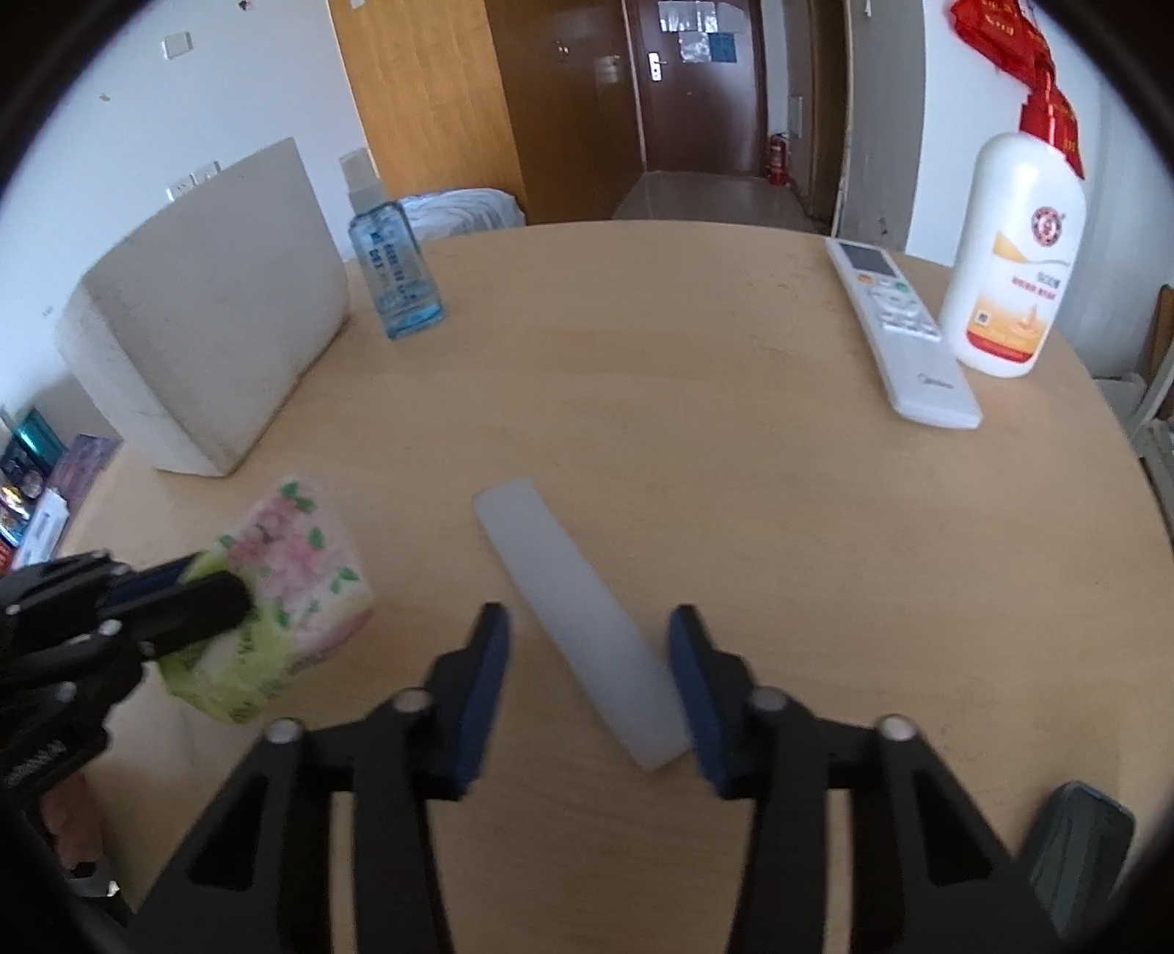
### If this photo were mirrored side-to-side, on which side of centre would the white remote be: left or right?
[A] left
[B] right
A

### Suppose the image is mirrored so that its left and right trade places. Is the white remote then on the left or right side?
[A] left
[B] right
A

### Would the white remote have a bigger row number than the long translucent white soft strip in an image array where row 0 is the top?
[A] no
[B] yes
A

